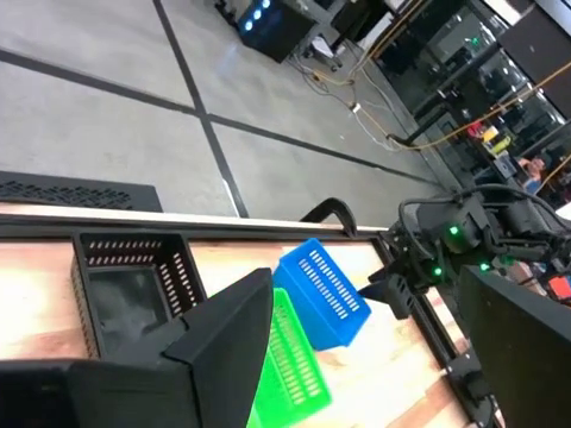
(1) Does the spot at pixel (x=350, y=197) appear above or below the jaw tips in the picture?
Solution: Above.
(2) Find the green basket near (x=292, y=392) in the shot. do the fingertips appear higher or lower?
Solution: Higher.
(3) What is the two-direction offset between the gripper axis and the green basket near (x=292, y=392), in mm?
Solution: Left 57 millimetres, then down 289 millimetres.
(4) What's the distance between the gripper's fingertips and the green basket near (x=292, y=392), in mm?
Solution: 389 millimetres.
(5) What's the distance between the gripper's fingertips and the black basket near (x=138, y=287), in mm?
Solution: 381 millimetres.
